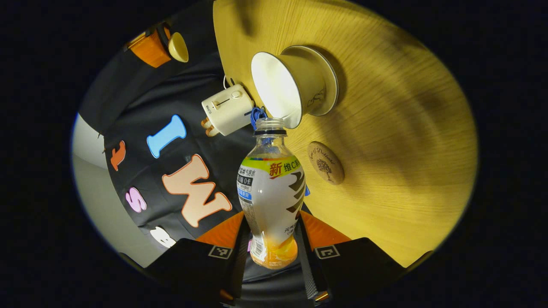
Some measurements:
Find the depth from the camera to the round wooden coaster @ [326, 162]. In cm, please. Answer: 22.7 cm
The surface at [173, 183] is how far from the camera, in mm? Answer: 635 mm
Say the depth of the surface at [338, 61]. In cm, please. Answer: 8.7 cm
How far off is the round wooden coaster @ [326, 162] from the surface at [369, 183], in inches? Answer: 3.5 in
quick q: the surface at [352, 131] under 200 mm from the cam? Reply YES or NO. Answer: YES
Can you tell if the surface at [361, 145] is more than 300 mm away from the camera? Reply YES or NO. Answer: NO
